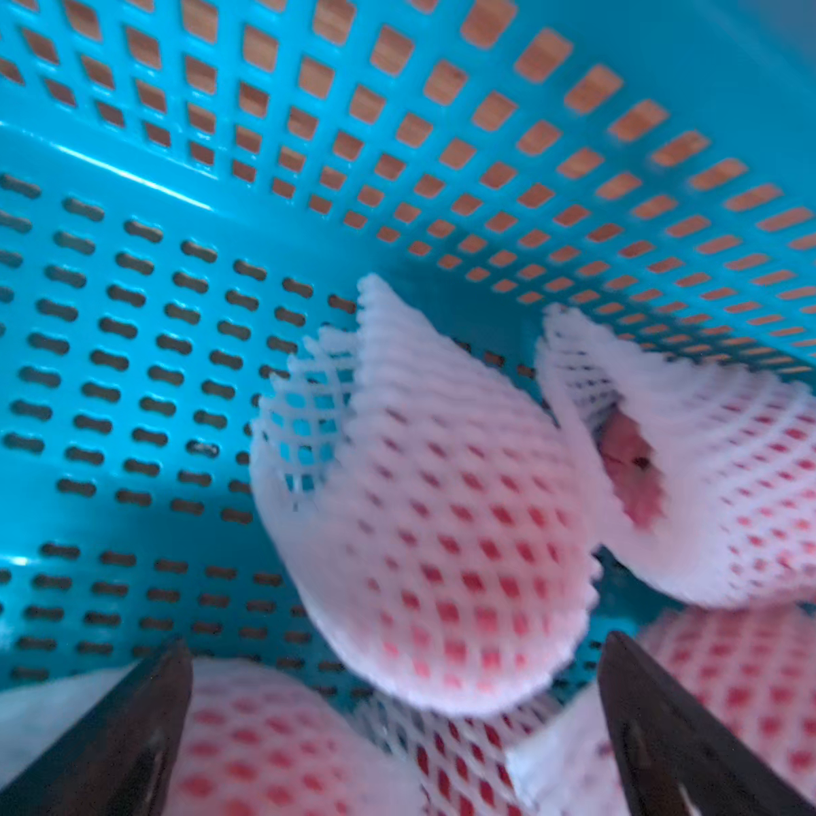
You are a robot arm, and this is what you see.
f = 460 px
Left/right offset of the blue basket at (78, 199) with respect to the end effector (cm)? Reply in plain English. -> It's 8.9 centimeters left.
How much should the hand move up or down, in its own frame, to line up with the blue basket (cm)? Reply in plain English. -> I'd say 7.7 centimeters up.
How far is it, along the gripper's heading, from the fingertips to the blue basket (cm)? Reply in plain English. -> Close to 7.2 centimeters.
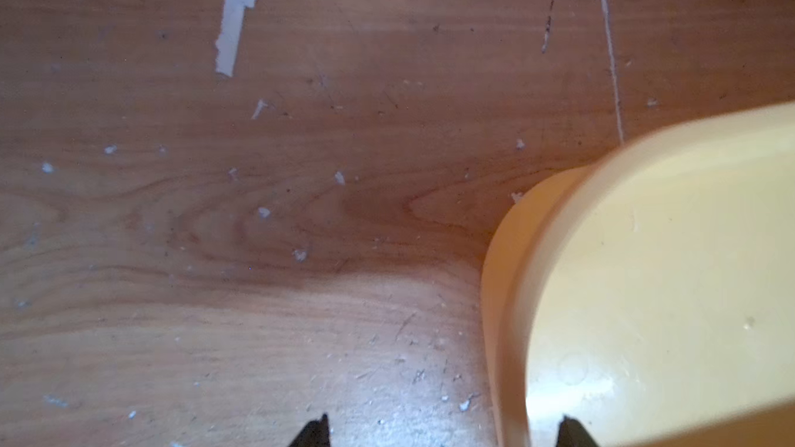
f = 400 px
Left/right offset of the yellow tub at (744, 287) with respect to the end effector (cm)? Reply in plain English. -> It's 12.2 centimeters right.
How far is it, along the gripper's heading, from the fingertips to the yellow tub (cm)? Reply in plain English. -> Close to 6.9 centimeters.
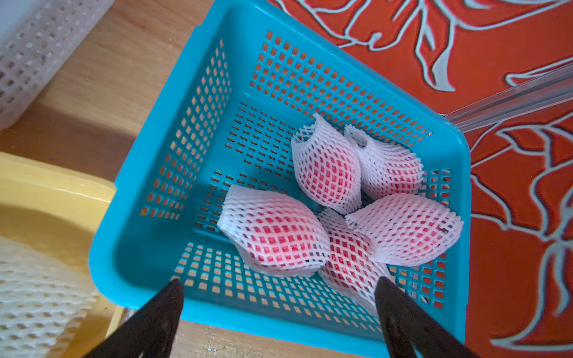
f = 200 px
Left/right offset of the blue basket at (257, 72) with respect to the end effector (cm)? Reply in plain English. -> It's 3.1 centimeters left.
How far is it, along the gripper's heading, from the fingertips to the blue basket (cm)? Reply in plain English. -> Close to 21.8 centimeters.
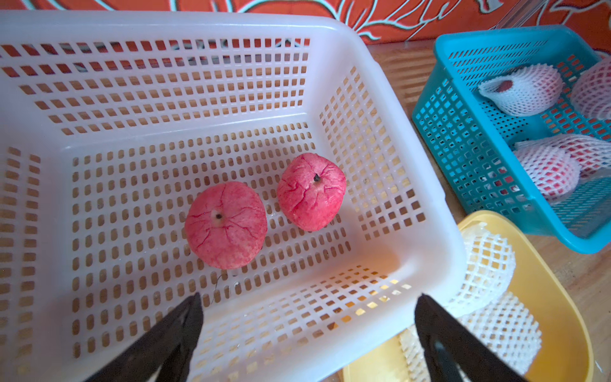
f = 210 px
Left/right offset of the yellow tray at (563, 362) with respect to the end effector (cm)? Reply in plain English. -> It's 25.0 centimeters right.
How far is it, along the gripper's heading, from the fingertips to the bare pinkish-red apple at (226, 224) (cm)? Reply in plain English. -> Close to 7.2 centimeters.
